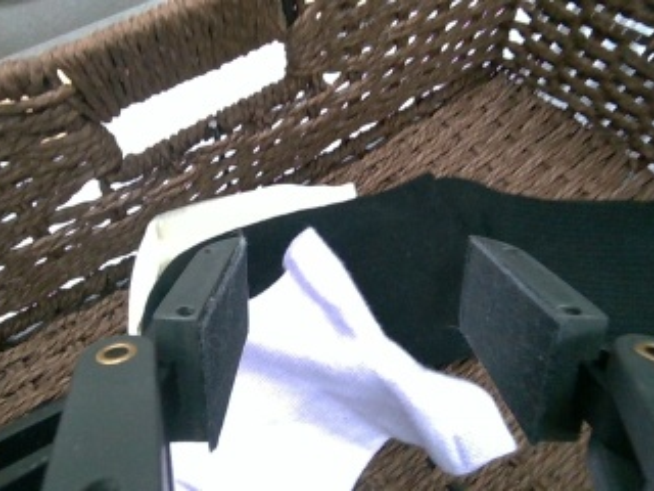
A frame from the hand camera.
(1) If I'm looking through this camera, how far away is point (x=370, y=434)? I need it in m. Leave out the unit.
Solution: 0.170
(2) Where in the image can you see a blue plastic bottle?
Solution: not in the image
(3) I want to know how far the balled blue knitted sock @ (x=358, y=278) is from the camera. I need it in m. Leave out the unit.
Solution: not found
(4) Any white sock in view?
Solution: yes
